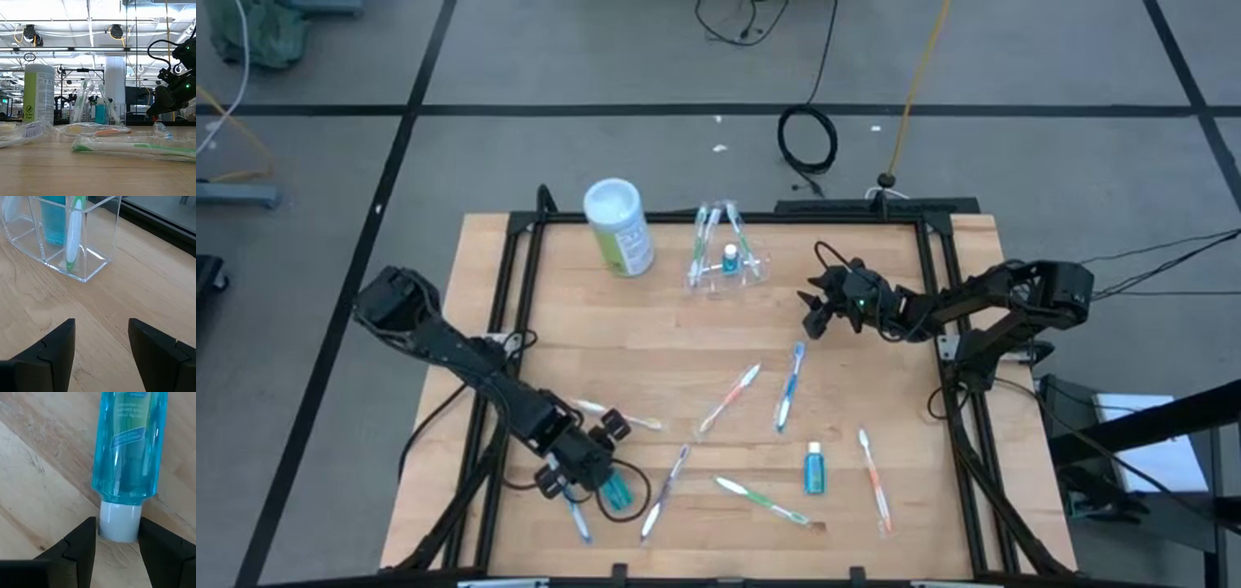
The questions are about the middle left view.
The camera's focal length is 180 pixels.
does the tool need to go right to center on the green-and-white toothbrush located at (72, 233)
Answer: no
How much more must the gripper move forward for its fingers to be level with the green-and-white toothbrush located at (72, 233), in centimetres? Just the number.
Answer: 10.1
